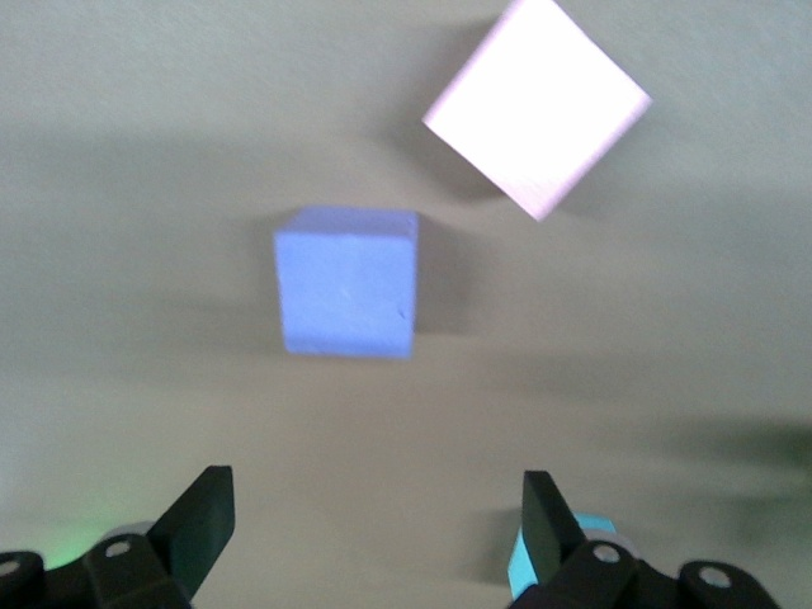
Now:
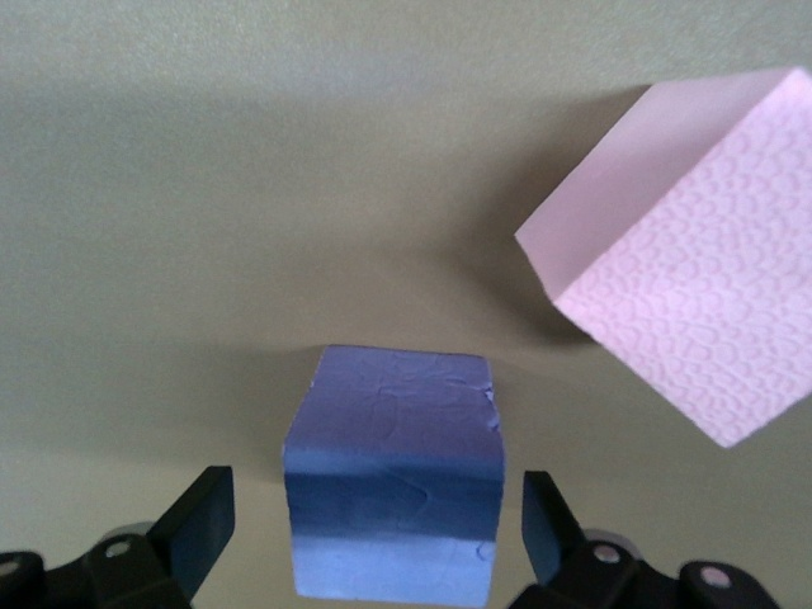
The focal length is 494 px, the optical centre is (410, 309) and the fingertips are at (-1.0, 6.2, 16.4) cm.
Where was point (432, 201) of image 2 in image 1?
[371, 97]
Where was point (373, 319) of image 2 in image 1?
[336, 186]
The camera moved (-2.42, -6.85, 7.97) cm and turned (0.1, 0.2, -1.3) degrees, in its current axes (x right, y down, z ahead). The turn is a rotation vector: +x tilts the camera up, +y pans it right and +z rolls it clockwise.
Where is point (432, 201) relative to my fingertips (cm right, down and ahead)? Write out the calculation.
Same point in image 1: (371, 97)
Lens distortion: small
With the camera's turn undone = (371, 97) rotated by (-0.1, -0.2, 1.3) degrees = (374, 97)
Parallax in y = 97 - 201 = -104 px
Pixels from centre = 97 - 309 = -212 px
Depth = (focal length * move down - pixels from centre * move ahead) / parallax = (494 * (-6.85) - (-212) * 7.97) / (-104) = (-3383.9 - (-1689.64)) / (-104) = -1694.26 / (-104) = 16.3 cm
Right of the camera = (x - centre x) * depth / focal length = (432 - 410) * 16.3 / 494 = 0.7 cm
Down from the camera = (y - centre y) * depth / focal length = (201 - 309) * 16.3 / 494 = -3.6 cm
Offset = (right, down, depth) - fingertips = (0.7, -3.6, 16.3) - (-1.0, 6.2, 16.4) = (1.7, -9.8, -0.1) cm
Between the fingers? no
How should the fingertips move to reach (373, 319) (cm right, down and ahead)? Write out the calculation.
Same point in image 1: (336, 186)
Lens distortion: small
With the camera's turn undone = (336, 186) rotated by (-0.1, -0.2, 1.3) degrees = (337, 185)
Parallax in y = 185 - 319 = -134 px
Pixels from centre = 185 - 309 = -124 px
Depth = (focal length * move down - pixels from centre * move ahead) / parallax = (494 * (-6.85) - (-124) * 7.97) / (-134) = (-3383.9 - (-988.28)) / (-134) = -2395.62 / (-134) = 17.9 cm
Right of the camera = (x - centre x) * depth / focal length = (373 - 410) * 17.9 / 494 = -1.3 cm
Down from the camera = (y - centre y) * depth / focal length = (319 - 309) * 17.9 / 494 = 0.4 cm
Offset = (right, down, depth) - fingertips = (-1.3, 0.4, 17.9) - (-1.0, 6.2, 16.4) = (-0.3, -5.8, 1.5) cm
Between the fingers? no
